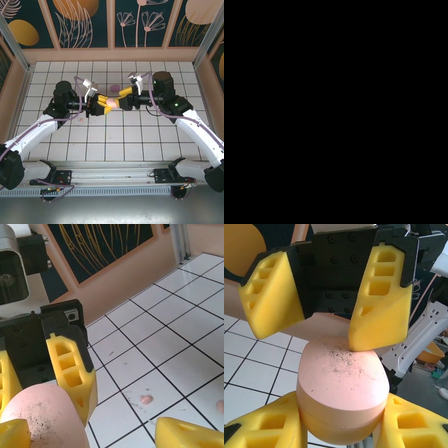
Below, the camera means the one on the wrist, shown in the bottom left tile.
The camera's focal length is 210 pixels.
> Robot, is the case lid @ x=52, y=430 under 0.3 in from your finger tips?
no
